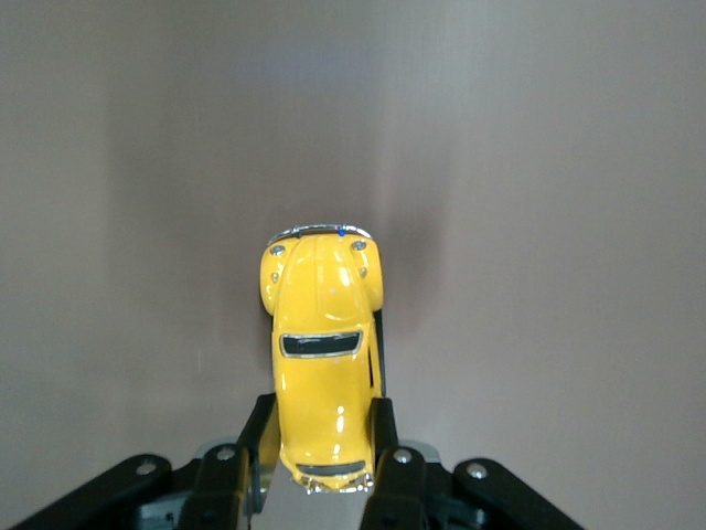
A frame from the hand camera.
Query: Confirm or deny: the yellow beetle car is wider than 2 cm. Yes or no?
Result: Yes.
Query: How long is the yellow beetle car please, in centimetres? Just the number.
Result: 9.6
